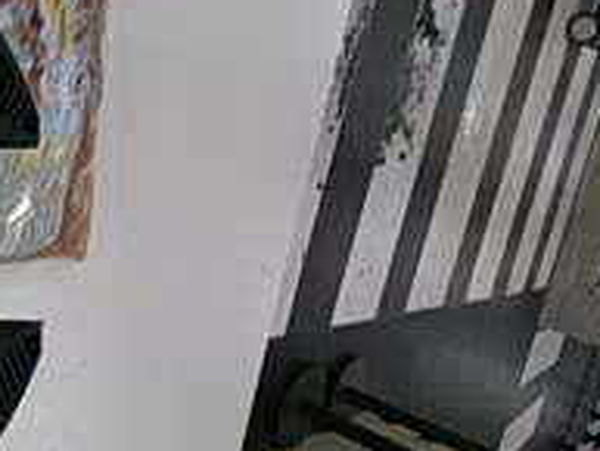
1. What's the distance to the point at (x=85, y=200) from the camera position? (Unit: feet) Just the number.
1
